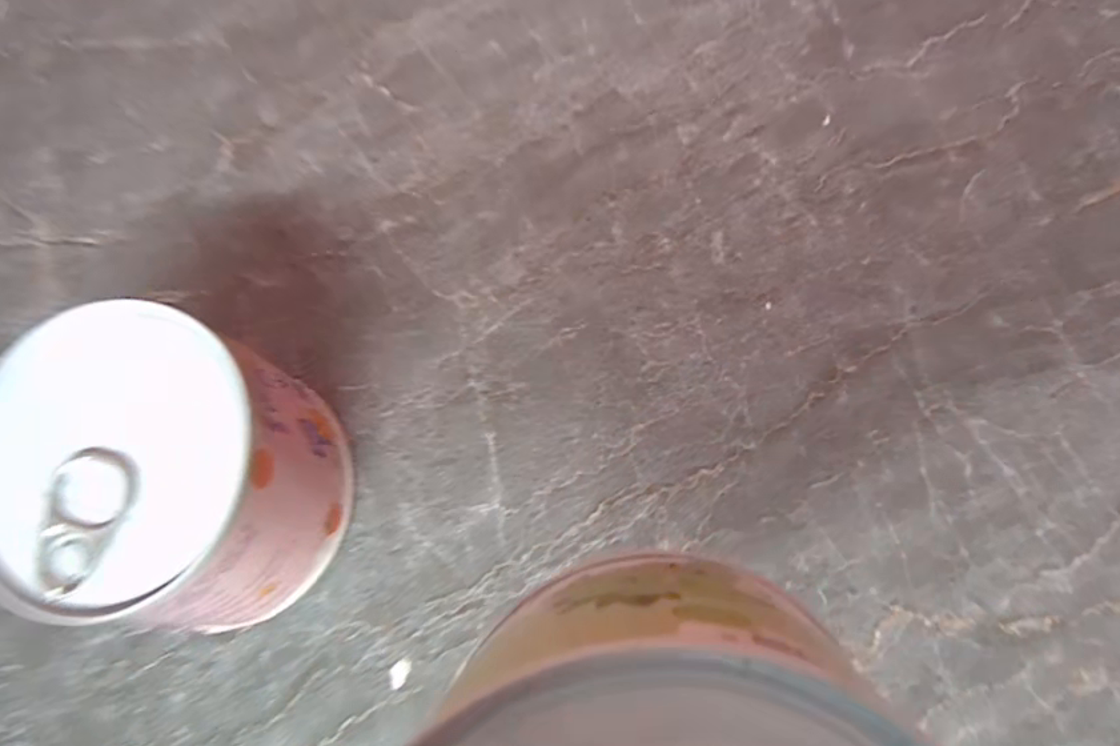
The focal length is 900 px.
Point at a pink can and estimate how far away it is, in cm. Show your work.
Position in the image: (151, 470)
Edge pixels: (145, 622), (159, 305)
Span in the image = √((159 − 145)² + (622 − 305)²) = 317 px
Real span ≈ 7.3 cm
Distance from the camera = focal length × real span / span in the image = 900 × 7.3 / 317 = 20.7 cm
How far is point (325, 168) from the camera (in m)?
0.305
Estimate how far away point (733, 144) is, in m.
0.292
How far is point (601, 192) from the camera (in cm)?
29.3
